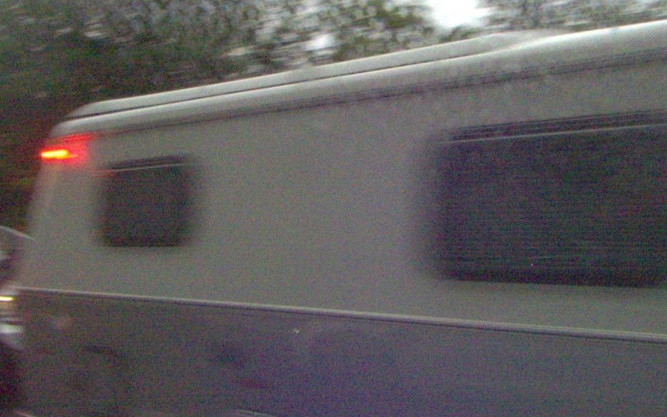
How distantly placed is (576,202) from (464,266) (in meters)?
0.43

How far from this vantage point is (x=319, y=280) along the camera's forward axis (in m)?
2.53

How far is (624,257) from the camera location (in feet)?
6.34

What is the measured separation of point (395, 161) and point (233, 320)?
3.31ft

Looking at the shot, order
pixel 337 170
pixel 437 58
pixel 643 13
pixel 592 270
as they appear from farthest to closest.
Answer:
pixel 337 170
pixel 437 58
pixel 643 13
pixel 592 270

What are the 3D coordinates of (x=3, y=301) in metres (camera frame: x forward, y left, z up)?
(4.90, 2.44, -0.67)

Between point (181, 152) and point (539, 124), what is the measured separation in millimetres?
1731

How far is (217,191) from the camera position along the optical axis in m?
2.96

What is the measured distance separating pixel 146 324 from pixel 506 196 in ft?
6.18

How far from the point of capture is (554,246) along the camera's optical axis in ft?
6.62

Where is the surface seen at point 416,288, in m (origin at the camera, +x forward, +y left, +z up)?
(2.28, -0.30, -0.28)

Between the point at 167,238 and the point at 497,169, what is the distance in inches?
65.5

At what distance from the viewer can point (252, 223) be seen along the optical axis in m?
2.83

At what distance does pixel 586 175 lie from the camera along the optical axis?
196 centimetres

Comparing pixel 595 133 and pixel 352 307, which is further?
pixel 352 307

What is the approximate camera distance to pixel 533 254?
80.8 inches

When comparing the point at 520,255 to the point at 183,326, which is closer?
the point at 520,255

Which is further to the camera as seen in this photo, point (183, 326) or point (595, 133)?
point (183, 326)

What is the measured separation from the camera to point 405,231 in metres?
2.34

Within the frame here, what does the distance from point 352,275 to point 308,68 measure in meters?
1.00

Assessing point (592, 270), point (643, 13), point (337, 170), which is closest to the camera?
point (592, 270)

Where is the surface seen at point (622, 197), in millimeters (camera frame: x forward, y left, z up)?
(1957, -915, 34)

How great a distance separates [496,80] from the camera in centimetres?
219
